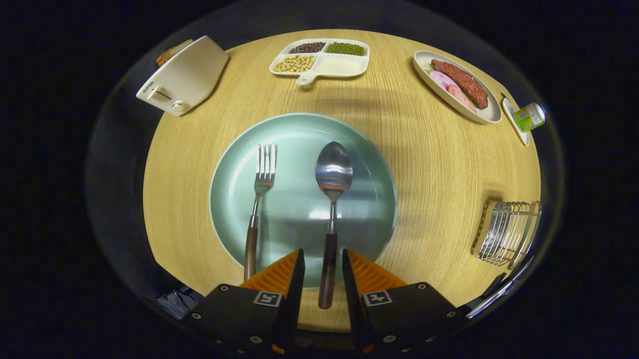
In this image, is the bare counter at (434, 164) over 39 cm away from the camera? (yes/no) no
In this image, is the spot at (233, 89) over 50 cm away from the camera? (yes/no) no
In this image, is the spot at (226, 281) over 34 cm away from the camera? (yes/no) no
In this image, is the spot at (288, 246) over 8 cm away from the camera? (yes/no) yes
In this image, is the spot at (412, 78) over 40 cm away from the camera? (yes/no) no
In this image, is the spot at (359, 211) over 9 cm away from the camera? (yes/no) yes
